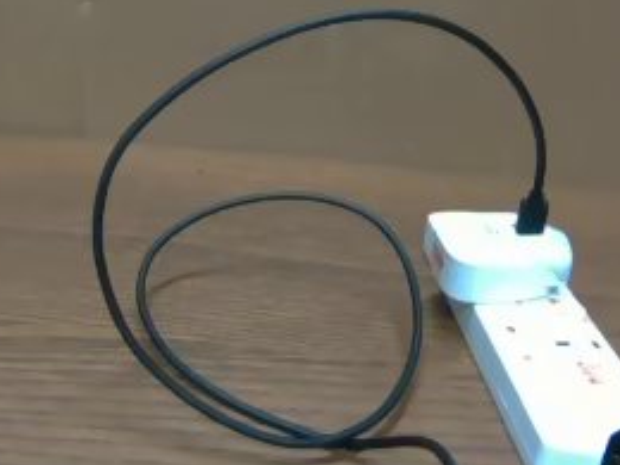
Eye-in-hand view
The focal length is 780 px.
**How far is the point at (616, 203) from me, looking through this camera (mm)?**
609

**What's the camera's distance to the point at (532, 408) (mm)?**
358

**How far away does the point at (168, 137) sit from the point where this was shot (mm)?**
619

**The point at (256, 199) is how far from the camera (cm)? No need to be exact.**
55

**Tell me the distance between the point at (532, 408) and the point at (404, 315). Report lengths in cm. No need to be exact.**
10

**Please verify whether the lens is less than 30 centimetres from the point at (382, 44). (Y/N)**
N

